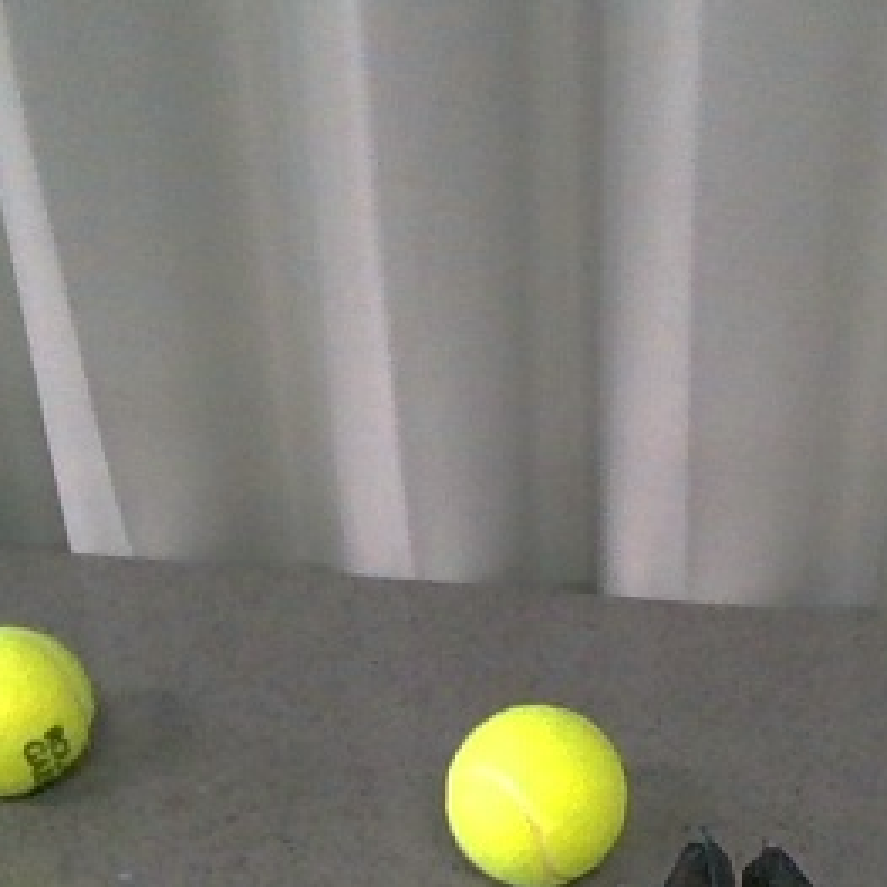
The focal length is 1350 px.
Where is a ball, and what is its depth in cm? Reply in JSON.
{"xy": [537, 794], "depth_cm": 48.8}
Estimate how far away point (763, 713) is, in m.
0.624
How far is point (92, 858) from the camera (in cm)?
53.1
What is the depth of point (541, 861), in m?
0.493
